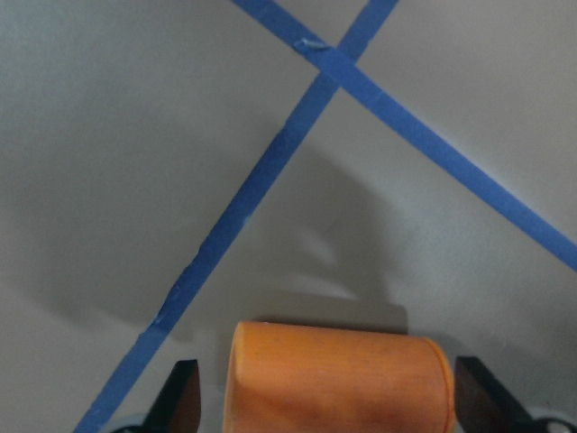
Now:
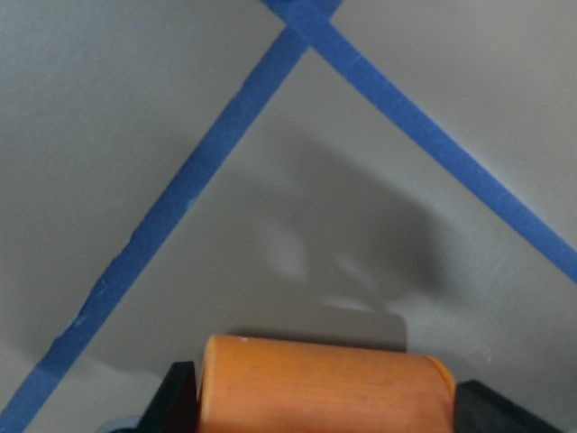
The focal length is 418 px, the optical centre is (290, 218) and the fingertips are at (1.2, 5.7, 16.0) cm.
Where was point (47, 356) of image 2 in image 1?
[135, 347]
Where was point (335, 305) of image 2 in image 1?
[358, 299]
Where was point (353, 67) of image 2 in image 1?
[377, 101]
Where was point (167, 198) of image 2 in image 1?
[227, 217]
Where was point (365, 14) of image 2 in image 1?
[384, 57]
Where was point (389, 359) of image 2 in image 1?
[388, 337]
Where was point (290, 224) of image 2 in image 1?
[328, 232]
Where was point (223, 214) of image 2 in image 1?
[272, 227]
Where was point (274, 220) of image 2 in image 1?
[314, 230]
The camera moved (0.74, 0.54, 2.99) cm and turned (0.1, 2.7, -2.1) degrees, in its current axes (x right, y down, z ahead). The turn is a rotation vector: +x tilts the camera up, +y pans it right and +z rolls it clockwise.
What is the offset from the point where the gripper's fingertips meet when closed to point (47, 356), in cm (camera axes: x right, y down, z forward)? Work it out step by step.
Same point in image 1: (135, 347)
Lens distortion: small
Corrected for the turn = (135, 347) rotated by (-0.1, -2.7, 2.1) degrees = (107, 344)
Parallax in x = 107 - 47 = 60 px
Pixels from centre = 107 - 290 = -183 px
Depth = (focal length · move right - pixels from centre · move ahead) / parallax = (418 · 0.74 - (-183) · 2.99) / 60 = (309.32 - (-547.17)) / 60 = 856.49 / 60 = 14.3 cm
Right of the camera = (x - centre x) · depth / focal length = (47 - 290) · 14.3 / 418 = -8.3 cm
Down from the camera = (y - centre y) · depth / focal length = (356 - 218) · 14.3 / 418 = 4.7 cm
From the fingertips = (right, down, depth) - fingertips = (-8.3, 4.7, 14.3) - (1.2, 5.7, 16.0) = (-9.5, -1.0, -1.7) cm
Would closing now pinch that exact spot? no
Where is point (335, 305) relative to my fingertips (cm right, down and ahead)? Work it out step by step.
Same point in image 1: (358, 299)
Lens distortion: small, but the point shifts too little to triangulate reliably
Depth by eye ≈ 15.9 cm
Right of the camera = (x - centre x) · depth / focal length = (335 - 290) · 15.9 / 418 = 1.7 cm
Down from the camera = (y - centre y) · depth / focal length = (305 - 218) · 15.9 / 418 = 3.3 cm
From the fingertips = (right, down, depth) - fingertips = (1.7, 3.3, 15.9) - (1.2, 5.7, 16.0) = (0.5, -2.4, -0.1) cm
Would closing now pinch that exact spot? no
